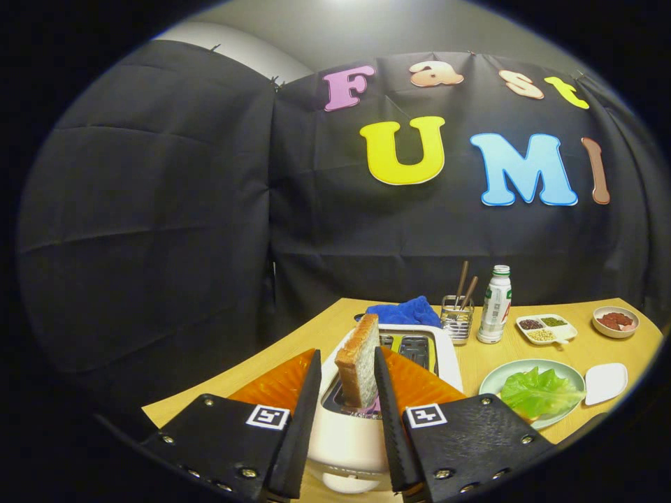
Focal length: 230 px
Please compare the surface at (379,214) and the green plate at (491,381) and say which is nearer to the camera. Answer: green plate at (491,381)
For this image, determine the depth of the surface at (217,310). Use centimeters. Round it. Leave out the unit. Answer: 79
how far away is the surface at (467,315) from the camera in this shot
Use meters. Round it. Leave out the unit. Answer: 0.46
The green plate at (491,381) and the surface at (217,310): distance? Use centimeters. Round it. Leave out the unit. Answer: 90
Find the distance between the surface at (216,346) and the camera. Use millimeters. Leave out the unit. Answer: 757
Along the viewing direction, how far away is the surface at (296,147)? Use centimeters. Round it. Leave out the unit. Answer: 92
